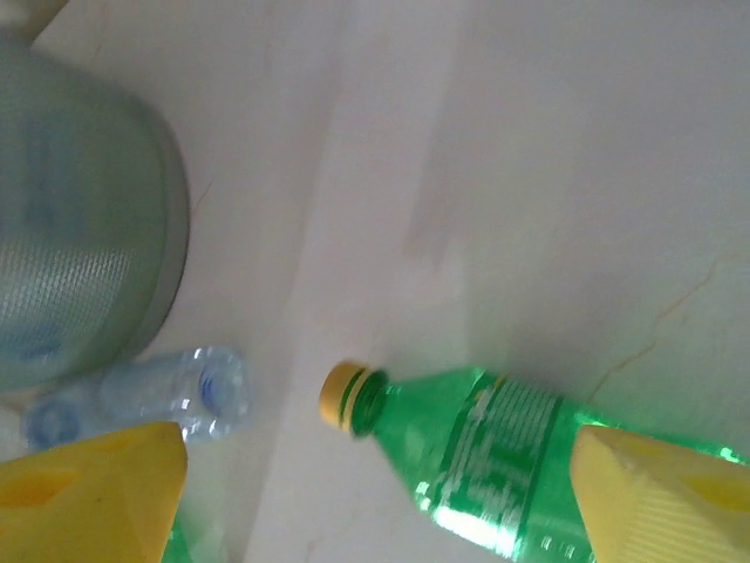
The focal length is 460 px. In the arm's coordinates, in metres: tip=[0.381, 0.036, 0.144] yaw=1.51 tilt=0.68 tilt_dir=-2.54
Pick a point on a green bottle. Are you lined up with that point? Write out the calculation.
Green bottle: at (477, 442)
Spot straight below the gripper: (481, 382)
Error right in the image ~ 0.003 m
Error up in the image ~ -0.018 m
Image right, in the arm's axes = (cos(yaw), sin(yaw)) = (cos(1.51), sin(1.51)) = (0.061, 0.998)
Image up, in the arm's axes = (-sin(yaw), cos(yaw)) = (-0.998, 0.061)
Move = error right * image right + error up * image up = 0.003 * (0.061, 0.998) + (-0.018) * (-0.998, 0.061) = (0.018, 0.002) m
New position = tip + move = (0.381, 0.036) + (0.018, 0.002) = (0.399, 0.038) m
Distance to move = sqrt(0.018**2 + 0.002**2) = 0.018 m
Lined up (within 0.02 m)? 0.018 < 0.02, so yes
